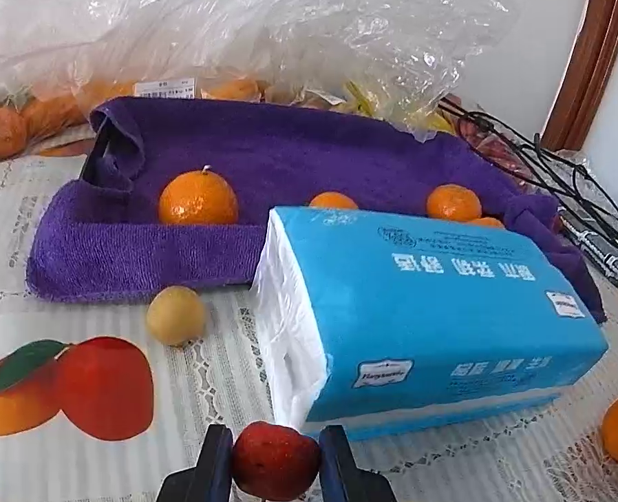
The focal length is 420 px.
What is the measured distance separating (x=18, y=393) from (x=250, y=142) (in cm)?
28.0

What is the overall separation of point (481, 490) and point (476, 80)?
601 mm

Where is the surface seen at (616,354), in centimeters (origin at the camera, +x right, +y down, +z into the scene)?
(24.1, 6.6, 25.9)

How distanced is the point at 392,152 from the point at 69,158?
294 millimetres

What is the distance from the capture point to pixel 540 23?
547 mm

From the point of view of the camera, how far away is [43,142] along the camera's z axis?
0.318m

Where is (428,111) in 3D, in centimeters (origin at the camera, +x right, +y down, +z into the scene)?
(10.0, -12.0, 33.4)

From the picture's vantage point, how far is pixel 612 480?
0.163m

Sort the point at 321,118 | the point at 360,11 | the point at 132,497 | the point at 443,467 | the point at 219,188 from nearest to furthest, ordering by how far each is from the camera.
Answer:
the point at 132,497 → the point at 443,467 → the point at 219,188 → the point at 360,11 → the point at 321,118

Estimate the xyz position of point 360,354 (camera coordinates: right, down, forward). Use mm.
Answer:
(15, 30, 121)

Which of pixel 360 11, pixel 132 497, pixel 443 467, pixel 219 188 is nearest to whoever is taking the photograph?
pixel 132 497

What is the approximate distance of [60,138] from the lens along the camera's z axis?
0.329m

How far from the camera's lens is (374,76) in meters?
0.363

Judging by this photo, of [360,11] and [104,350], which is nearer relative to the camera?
[104,350]

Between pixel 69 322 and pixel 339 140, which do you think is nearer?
pixel 69 322

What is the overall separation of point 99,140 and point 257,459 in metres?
0.246

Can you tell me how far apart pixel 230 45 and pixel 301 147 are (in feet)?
0.373

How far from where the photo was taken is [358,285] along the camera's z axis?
0.461 ft

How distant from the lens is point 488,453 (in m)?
0.165

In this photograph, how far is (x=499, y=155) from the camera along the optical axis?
17.26 inches

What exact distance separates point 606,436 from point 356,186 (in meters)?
0.253

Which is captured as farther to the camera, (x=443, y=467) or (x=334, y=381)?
(x=443, y=467)

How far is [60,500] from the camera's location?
106mm
